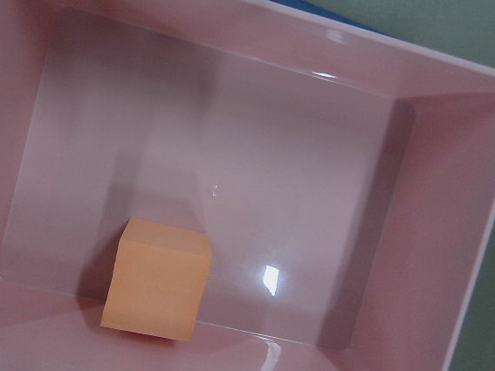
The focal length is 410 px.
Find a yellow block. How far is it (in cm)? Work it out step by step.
Position in the image: (161, 265)
Opposite edges: (146, 334), (171, 226)
Apparent size = √((171 − 146)² + (334 − 226)²) = 111 px
Physical size ≈ 8.0 cm
Depth = focal length × physical size ÷ apparent size = 410 × 8.0 ÷ 111 = 29.5 cm
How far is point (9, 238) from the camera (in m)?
0.322
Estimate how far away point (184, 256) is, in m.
0.273
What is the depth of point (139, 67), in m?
0.318
